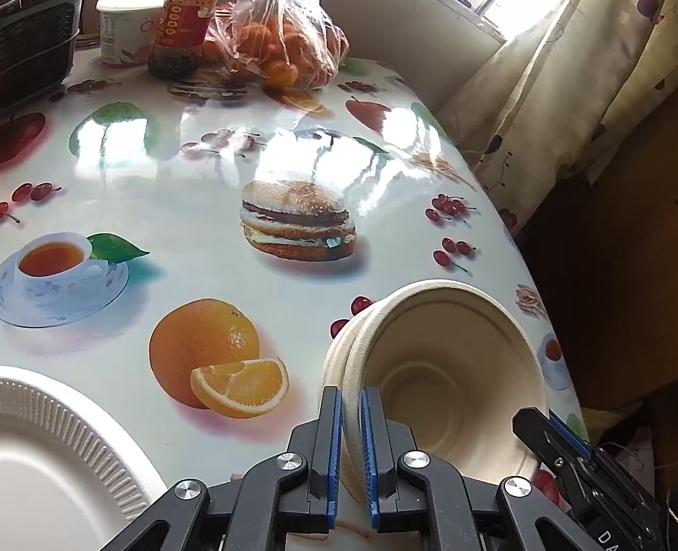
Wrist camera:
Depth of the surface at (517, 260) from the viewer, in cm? about 36.0 cm
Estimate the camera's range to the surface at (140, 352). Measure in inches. about 6.0 in
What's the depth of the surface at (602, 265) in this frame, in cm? about 72.1 cm
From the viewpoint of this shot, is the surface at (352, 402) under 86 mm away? no
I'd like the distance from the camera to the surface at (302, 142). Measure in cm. about 30.8 cm
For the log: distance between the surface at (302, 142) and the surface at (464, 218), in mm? about 198 mm
